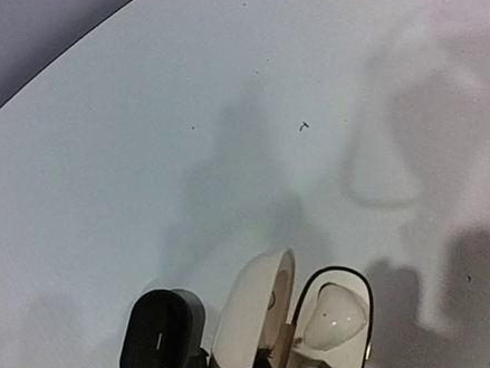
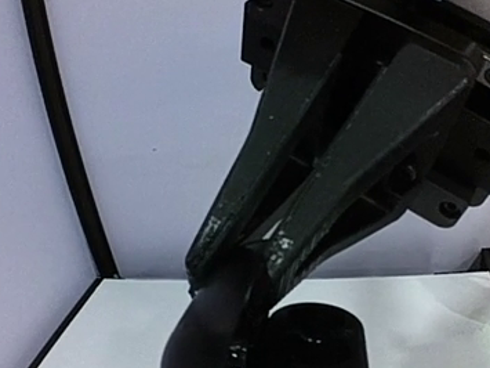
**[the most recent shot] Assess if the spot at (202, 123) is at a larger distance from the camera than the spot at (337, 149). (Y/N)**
Y

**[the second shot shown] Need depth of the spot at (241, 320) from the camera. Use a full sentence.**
The camera sees the spot at (241, 320) at a depth of 8.8 cm.

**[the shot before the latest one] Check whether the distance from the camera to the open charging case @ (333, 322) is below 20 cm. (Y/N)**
Y

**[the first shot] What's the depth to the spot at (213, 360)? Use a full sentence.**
The depth at the spot at (213, 360) is 9.1 cm.

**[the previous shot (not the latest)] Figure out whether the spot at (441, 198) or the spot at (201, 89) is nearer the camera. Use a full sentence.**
Of the spot at (201, 89) and the spot at (441, 198), nearest the camera position is the spot at (441, 198).

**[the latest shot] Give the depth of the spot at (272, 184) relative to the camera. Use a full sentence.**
The distance between the camera and the spot at (272, 184) comes out to 11.7 cm.

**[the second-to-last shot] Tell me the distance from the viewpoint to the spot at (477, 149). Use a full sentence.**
The distance between the lens and the spot at (477, 149) is 25.3 cm.

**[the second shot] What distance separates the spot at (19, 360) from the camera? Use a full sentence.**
Seen from the camera, the spot at (19, 360) lies at a depth of 68.3 cm.

